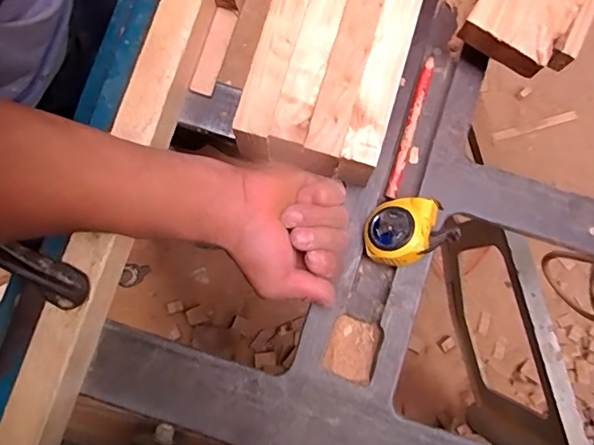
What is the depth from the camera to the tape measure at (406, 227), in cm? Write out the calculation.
Edges: (363, 232), (461, 232)
Actual size parallel to the image plane ≈ 8.6 cm
Size in the image = 461 − 363 = 98 px
Focal length ≈ 480 px
Depth = focal length × actual size / size in the image = 480 × 8.6 / 98 = 42.1 cm
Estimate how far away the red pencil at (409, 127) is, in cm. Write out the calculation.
Edges: (431, 55), (390, 198)
Actual size parallel to the image plane ≈ 14.0 cm
Size in the image = √((431 − 390)² + (198 − 55)²) = 149 px
Depth = focal length × actual size / size in the image = 480 × 14.0 / 149 = 45.1 cm
